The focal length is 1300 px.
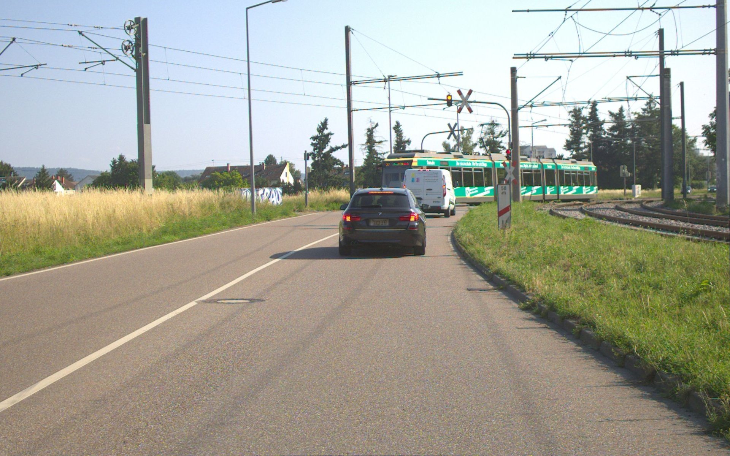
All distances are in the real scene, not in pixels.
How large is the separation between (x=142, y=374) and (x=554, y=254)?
404 inches

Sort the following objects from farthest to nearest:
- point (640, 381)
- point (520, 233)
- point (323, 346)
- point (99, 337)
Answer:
point (520, 233) > point (99, 337) > point (323, 346) > point (640, 381)

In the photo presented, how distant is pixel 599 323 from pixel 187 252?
16.6 metres

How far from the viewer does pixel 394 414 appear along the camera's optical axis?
8.64 m

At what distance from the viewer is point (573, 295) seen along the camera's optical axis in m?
14.6

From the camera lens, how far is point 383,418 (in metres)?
8.47

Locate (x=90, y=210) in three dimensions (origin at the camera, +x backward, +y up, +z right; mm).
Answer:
(-35876, 359, -7485)

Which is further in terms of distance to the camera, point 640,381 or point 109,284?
point 109,284

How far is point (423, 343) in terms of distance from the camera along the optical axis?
1246cm

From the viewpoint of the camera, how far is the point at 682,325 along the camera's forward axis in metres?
11.2

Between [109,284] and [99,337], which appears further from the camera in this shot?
[109,284]

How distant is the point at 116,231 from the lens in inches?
1374

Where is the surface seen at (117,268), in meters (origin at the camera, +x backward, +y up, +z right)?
(-23.84, -0.81, -4.48)

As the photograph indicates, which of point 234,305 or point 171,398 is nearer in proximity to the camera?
point 171,398

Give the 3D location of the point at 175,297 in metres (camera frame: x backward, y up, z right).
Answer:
(-17.71, -1.00, -2.55)

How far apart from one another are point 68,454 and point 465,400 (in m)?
3.00

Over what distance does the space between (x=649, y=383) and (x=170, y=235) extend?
25.3 meters

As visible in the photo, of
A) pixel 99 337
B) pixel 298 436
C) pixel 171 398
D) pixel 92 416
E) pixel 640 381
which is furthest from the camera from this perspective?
pixel 99 337

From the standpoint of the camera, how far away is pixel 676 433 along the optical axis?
811 cm

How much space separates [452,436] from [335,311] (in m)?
7.61

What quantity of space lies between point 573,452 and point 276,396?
265 centimetres

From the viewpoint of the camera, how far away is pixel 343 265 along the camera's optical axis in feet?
78.7

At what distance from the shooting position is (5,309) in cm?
1625
